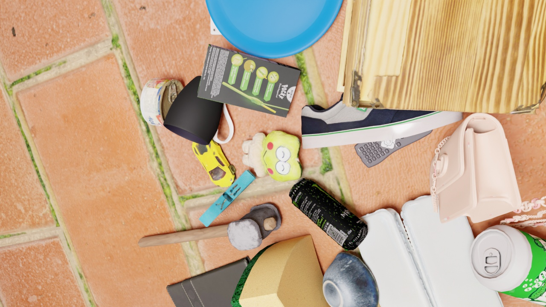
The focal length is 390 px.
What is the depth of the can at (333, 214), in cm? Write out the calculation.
Edge pixels: (293, 186), (362, 242)
Real size across the view ≈ 14.5 cm
Size in the image = √((362 - 293)² + (242 - 186)²) = 89 px
Distance from the camera = focal length × real size / size in the image = 390 × 14.5 / 89 = 63.5 cm
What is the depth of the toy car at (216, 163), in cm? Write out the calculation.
Edge pixels: (194, 142), (223, 187)
Real size across the view ≈ 9.7 cm
Size in the image = √((223 - 194)² + (187 - 142)²) = 54 px
Distance from the camera = focal length × real size / size in the image = 390 × 9.7 / 54 = 70.1 cm
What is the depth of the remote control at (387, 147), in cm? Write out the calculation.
Edge pixels: (354, 146), (430, 132)
Real size across the view ≈ 12.2 cm
Size in the image = √((430 - 354)² + (146 - 132)²) = 77 px
Distance from the camera = focal length × real size / size in the image = 390 × 12.2 / 77 = 61.8 cm
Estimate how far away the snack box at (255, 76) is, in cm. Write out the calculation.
Edge pixels: (202, 70), (294, 92)
Real size across the view ≈ 15.1 cm
Size in the image = √((294 - 202)² + (92 - 70)²) = 95 px
Distance from the camera = focal length × real size / size in the image = 390 × 15.1 / 95 = 62.0 cm
